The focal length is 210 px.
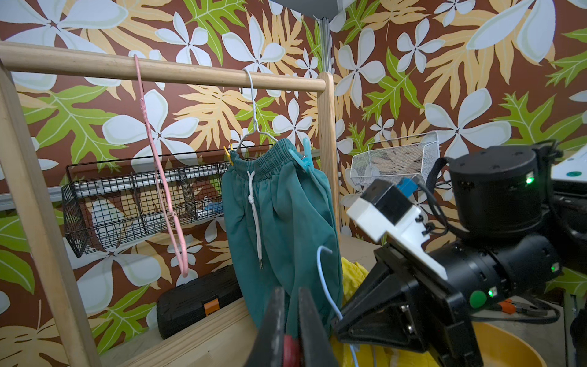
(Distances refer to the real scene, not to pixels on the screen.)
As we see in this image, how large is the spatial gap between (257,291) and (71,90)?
59.8cm

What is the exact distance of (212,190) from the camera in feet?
2.240

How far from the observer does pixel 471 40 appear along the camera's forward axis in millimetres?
576

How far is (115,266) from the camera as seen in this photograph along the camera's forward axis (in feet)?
1.776

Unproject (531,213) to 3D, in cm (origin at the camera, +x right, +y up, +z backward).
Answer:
(18.8, -2.4, -16.2)

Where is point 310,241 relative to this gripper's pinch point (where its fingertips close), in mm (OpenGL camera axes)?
(24, -23, -175)

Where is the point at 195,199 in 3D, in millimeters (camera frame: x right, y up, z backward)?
(-304, -52, -649)

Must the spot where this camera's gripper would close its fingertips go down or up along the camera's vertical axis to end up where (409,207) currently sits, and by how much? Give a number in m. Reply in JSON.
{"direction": "up", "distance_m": 0.030}

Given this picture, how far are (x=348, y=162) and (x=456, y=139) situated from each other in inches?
16.89

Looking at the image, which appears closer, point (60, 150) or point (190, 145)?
point (60, 150)

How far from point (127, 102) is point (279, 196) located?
49.9 centimetres

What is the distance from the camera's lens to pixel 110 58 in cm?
27.0

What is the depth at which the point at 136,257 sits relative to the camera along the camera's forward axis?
22.37 inches

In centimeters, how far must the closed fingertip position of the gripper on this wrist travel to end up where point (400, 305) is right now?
13.9

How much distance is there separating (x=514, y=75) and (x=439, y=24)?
250 mm

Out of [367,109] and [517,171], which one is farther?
[367,109]

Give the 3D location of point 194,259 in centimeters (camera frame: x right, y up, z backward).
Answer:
(-31.6, -23.7, -66.6)

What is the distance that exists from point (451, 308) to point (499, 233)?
79mm

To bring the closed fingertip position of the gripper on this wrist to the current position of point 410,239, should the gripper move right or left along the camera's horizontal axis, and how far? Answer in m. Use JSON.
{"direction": "right", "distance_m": 0.102}

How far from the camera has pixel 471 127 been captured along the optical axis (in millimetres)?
610

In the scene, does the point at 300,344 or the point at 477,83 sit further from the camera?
the point at 477,83

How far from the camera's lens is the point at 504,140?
0.562m

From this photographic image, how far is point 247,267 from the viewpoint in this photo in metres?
0.473

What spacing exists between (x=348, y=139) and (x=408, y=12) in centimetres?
46.3

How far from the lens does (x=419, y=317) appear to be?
0.178 metres

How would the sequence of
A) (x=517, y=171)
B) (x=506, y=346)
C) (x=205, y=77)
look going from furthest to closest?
(x=506, y=346), (x=205, y=77), (x=517, y=171)

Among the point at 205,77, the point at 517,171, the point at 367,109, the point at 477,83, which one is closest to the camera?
the point at 517,171
